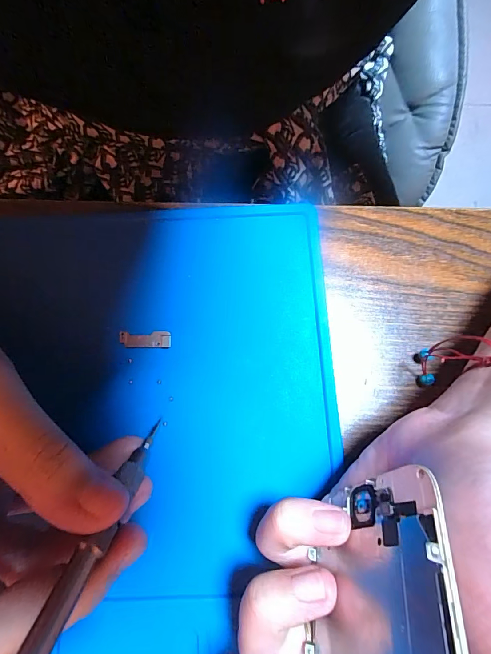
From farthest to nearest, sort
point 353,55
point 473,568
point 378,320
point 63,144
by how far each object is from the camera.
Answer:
point 63,144 > point 353,55 > point 378,320 > point 473,568

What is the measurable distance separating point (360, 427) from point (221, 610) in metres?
0.10

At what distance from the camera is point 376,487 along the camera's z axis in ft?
0.36

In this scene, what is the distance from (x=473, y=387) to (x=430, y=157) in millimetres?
476

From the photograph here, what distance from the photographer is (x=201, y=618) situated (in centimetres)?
14.1

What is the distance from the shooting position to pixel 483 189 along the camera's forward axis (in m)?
1.25

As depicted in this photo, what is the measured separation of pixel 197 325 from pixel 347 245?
0.301 ft

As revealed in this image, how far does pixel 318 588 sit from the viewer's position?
0.11 m

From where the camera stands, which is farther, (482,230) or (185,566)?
(482,230)

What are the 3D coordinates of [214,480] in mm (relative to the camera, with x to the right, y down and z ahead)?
(-15, 73, 158)

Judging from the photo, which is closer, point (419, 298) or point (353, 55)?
point (419, 298)

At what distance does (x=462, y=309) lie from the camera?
18.6cm

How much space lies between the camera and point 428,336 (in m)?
0.18

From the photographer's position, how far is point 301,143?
0.33m

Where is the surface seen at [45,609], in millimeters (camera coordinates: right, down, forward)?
(-54, 77, 86)

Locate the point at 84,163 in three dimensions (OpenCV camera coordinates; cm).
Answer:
(-17.6, -17.5, 37.2)

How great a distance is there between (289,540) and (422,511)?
4.8 cm

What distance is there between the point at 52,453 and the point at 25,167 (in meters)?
0.41

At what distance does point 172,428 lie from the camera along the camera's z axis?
0.16 meters

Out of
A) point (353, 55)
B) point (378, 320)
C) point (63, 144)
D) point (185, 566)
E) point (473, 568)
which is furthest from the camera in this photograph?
point (63, 144)

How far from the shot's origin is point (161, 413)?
0.532ft

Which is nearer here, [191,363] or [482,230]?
[191,363]

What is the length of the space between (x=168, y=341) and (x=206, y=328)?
0.070 ft
